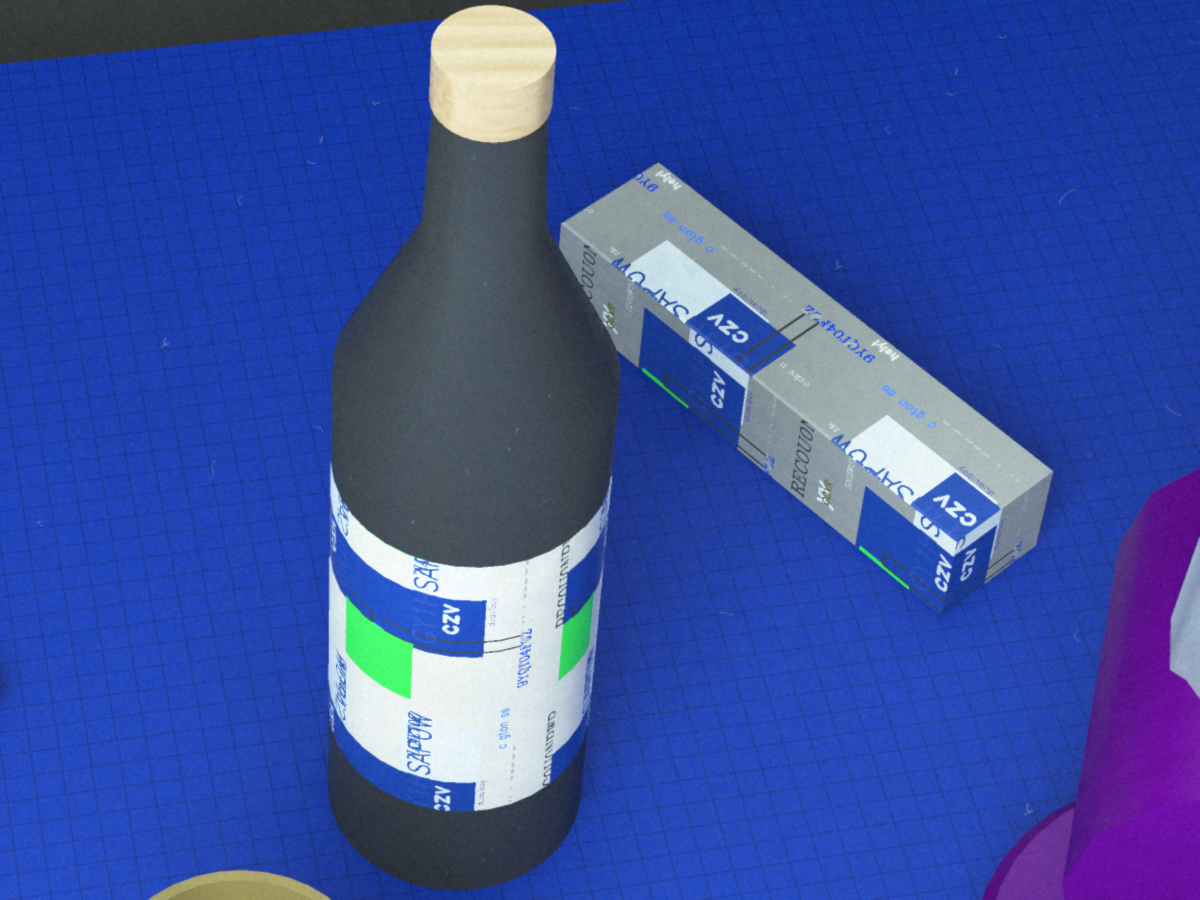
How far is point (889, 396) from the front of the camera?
46.97 inches

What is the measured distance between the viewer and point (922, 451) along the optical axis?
117.9 centimetres

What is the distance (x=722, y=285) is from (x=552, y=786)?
0.21 metres

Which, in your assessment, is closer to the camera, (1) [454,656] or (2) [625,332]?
(1) [454,656]

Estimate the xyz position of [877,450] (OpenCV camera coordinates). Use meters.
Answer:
(0.087, 0.000, 1.178)

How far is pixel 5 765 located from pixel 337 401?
20.9 centimetres

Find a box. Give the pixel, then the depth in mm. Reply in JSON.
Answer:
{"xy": [806, 389], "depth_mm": 1193}

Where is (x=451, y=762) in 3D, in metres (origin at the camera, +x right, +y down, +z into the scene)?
(-0.042, 0.088, 1.058)

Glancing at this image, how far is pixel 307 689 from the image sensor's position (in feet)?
3.78

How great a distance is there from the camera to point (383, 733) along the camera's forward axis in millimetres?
1059

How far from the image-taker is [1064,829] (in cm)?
109.0

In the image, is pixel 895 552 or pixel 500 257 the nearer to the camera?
pixel 500 257

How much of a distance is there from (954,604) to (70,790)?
282mm

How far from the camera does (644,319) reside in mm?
1227

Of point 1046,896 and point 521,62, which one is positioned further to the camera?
point 1046,896

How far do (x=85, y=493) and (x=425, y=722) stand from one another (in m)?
0.20

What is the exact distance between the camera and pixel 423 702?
40.92 inches

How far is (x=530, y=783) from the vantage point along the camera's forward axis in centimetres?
107.6
